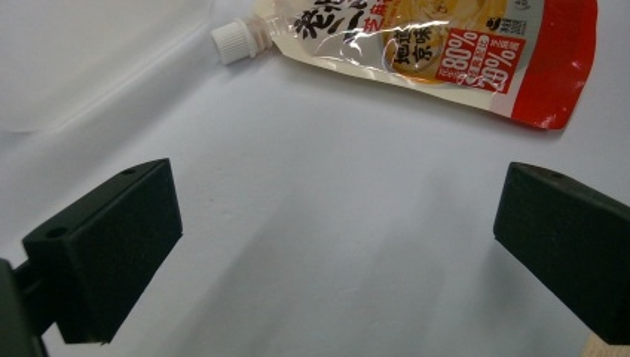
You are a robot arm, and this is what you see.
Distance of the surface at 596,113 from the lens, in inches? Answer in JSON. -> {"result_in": 5.3}
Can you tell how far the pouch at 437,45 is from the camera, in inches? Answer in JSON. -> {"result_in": 5.5}
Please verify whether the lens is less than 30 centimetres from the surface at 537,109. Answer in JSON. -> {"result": true}
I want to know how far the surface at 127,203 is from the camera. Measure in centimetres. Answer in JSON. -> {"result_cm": 7.0}
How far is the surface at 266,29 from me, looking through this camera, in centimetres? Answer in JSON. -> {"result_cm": 16.3}
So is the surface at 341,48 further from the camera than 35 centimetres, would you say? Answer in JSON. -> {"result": false}
